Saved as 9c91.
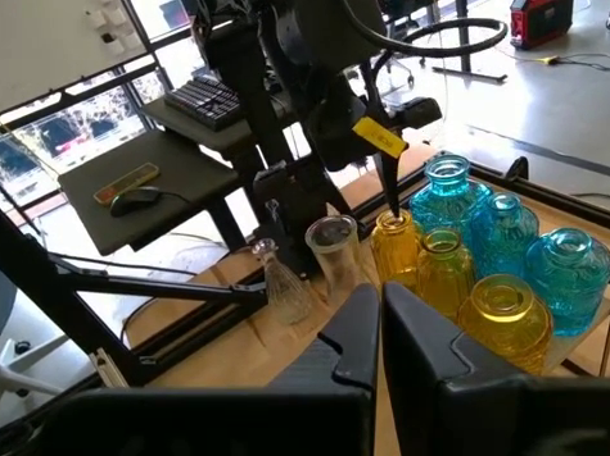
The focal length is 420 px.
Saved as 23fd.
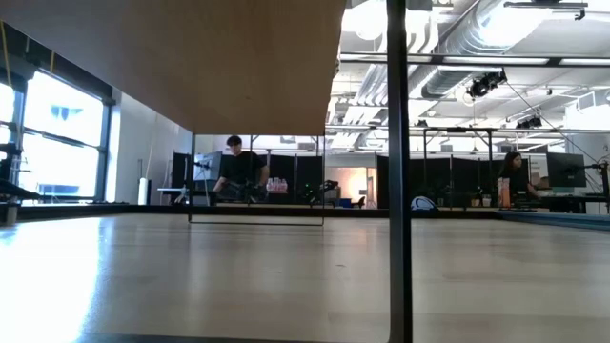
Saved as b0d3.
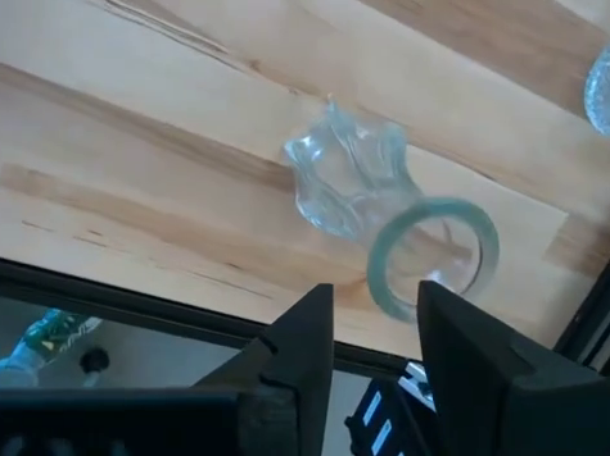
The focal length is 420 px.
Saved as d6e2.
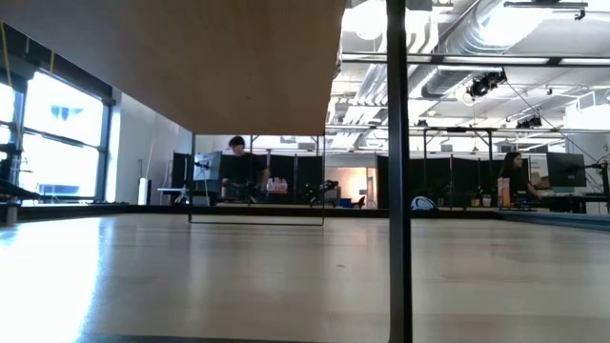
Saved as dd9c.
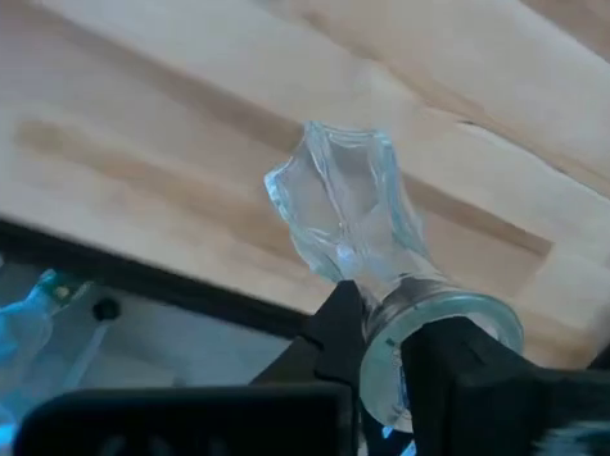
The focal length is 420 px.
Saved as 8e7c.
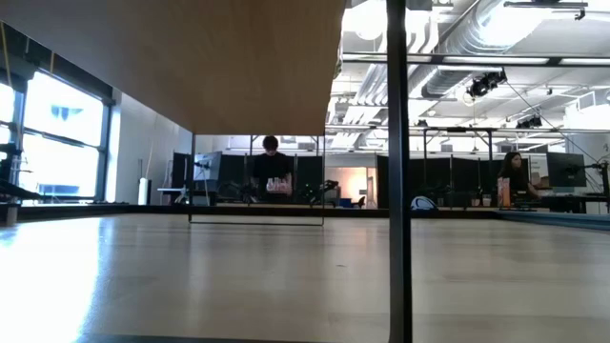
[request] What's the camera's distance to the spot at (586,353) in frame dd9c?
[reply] From where the picture was taken, the spot at (586,353) in frame dd9c is about 0.9 feet away.
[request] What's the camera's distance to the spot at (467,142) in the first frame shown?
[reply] The spot at (467,142) in the first frame shown is at a depth of 8.3 feet.
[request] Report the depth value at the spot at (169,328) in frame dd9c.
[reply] The estimated depth of the spot at (169,328) in frame dd9c from the camera is 0.8 feet.
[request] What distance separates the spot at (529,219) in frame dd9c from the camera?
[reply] The scene depth at the spot at (529,219) in frame dd9c is 0.7 feet.
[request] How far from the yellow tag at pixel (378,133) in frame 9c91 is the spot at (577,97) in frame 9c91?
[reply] The spot at (577,97) in frame 9c91 and the yellow tag at pixel (378,133) in frame 9c91 are 9.5 feet apart.
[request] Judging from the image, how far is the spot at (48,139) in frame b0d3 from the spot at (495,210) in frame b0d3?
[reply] The vector from the spot at (48,139) in frame b0d3 to the spot at (495,210) in frame b0d3 has a length of 0.8 feet.
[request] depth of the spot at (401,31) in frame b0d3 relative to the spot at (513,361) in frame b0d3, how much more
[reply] Behind the spot at (513,361) in frame b0d3, at a greater camera distance, sits the spot at (401,31) in frame b0d3, by 0.5 feet.
